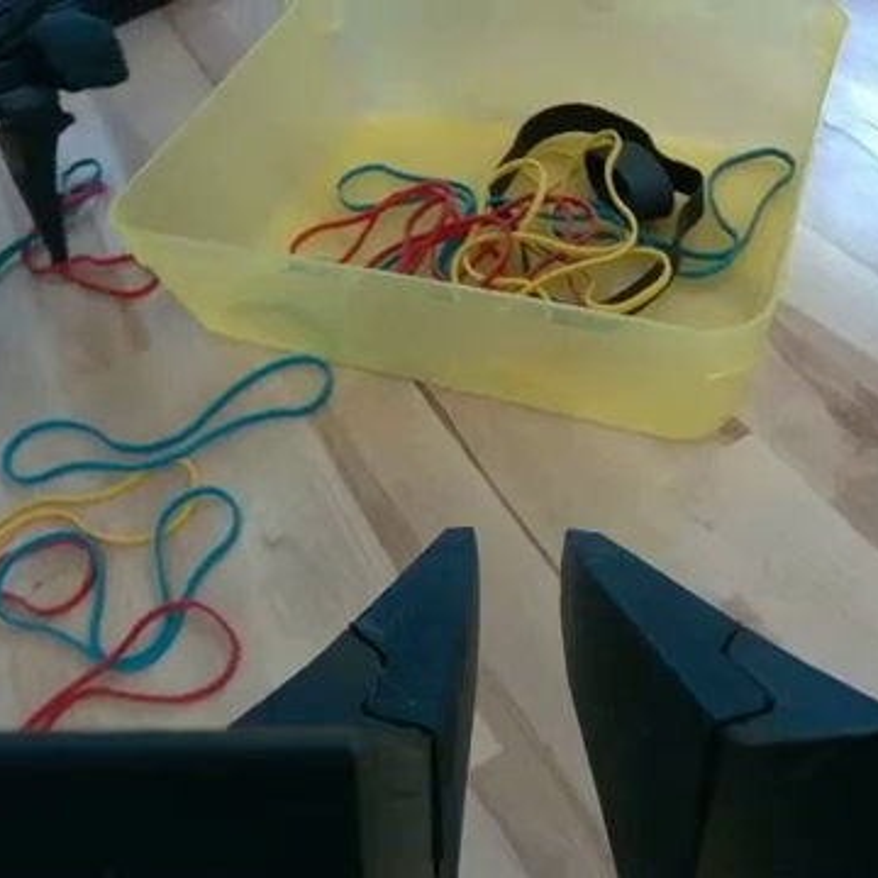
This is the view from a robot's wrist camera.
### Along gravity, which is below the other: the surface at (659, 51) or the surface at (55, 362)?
surface at (55, 362)

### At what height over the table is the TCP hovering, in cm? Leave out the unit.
14.2

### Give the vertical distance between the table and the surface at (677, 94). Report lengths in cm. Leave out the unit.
2.1

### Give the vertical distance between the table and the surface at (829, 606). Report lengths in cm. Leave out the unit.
0.0

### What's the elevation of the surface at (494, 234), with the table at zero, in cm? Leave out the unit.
2.3

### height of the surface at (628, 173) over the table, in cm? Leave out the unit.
2.6

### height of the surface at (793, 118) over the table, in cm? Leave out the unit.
1.6

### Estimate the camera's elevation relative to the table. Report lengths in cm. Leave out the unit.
24.2

